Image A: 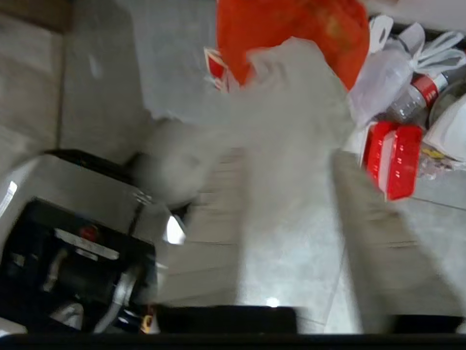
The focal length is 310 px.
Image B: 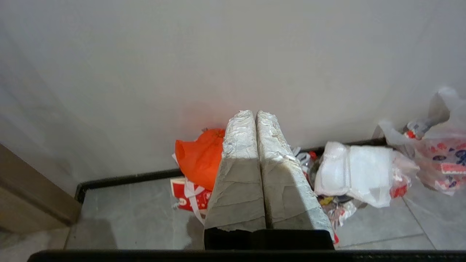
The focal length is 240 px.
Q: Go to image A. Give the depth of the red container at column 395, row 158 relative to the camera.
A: Around 658 mm.
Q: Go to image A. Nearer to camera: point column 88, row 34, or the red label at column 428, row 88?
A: The red label at column 428, row 88.
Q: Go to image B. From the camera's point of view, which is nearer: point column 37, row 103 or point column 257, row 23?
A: Point column 257, row 23.
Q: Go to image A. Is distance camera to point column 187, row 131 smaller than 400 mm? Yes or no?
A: No.
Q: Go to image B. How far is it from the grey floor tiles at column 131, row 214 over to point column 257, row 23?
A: Around 777 mm.
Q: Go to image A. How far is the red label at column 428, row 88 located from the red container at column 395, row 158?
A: Around 158 mm.
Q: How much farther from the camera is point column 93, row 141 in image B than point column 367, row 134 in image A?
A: 110 mm.
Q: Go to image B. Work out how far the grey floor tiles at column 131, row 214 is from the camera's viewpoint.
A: Around 871 mm.
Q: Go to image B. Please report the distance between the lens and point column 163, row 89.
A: Around 646 mm.
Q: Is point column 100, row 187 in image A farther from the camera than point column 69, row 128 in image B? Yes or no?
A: No.
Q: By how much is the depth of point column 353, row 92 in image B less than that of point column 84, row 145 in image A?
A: 117 mm.
